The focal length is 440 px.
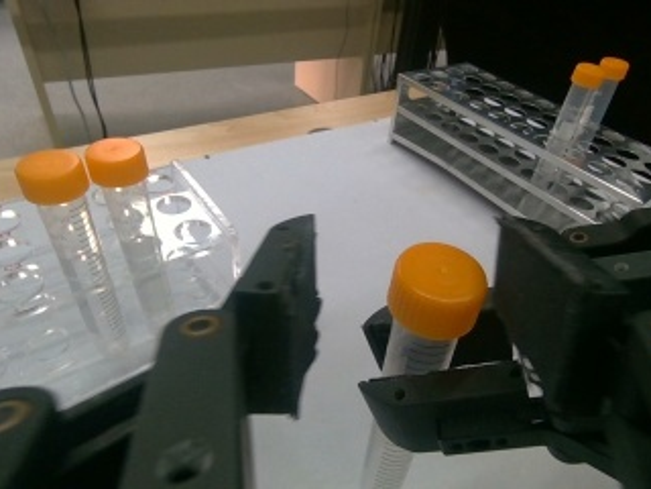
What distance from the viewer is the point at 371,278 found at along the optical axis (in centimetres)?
30.8

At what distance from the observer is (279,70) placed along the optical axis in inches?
98.64

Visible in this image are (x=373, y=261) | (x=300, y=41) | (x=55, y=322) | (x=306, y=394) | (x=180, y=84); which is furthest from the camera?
(x=180, y=84)

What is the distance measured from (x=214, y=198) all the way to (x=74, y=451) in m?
0.312

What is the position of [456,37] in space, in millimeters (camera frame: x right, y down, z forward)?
(417, -654, 1363)

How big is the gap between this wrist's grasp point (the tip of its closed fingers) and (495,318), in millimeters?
33

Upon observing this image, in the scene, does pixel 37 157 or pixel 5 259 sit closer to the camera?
pixel 37 157

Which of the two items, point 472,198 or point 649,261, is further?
point 472,198

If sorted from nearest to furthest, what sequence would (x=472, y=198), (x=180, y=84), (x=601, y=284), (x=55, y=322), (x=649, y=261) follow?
1. (x=601, y=284)
2. (x=649, y=261)
3. (x=55, y=322)
4. (x=472, y=198)
5. (x=180, y=84)

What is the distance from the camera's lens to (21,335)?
194mm

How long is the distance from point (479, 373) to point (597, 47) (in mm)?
1124

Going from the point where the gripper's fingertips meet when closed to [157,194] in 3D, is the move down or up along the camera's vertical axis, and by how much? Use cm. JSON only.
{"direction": "up", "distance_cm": 2.8}

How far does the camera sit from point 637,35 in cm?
84.4

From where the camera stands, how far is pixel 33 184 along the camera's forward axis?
0.160 m

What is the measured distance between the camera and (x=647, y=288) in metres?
0.113

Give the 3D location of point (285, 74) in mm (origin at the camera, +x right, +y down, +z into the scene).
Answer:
(-214, -945, 2479)

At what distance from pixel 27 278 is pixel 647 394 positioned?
0.214 metres

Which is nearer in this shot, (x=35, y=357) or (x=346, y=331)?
(x=35, y=357)

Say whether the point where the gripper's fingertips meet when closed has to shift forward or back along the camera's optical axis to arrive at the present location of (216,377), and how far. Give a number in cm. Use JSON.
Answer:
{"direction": "back", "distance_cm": 5.0}

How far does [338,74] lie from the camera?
1920mm

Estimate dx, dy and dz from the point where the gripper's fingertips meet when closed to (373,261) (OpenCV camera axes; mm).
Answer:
(17, 11, 211)

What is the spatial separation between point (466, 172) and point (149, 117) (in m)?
1.823

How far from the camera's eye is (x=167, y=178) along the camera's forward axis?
253mm

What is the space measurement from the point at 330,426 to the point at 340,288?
0.098m

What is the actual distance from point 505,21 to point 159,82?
1.686m

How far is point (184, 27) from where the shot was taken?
1386mm

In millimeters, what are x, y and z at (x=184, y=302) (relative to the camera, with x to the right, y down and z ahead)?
(-72, 30, 234)
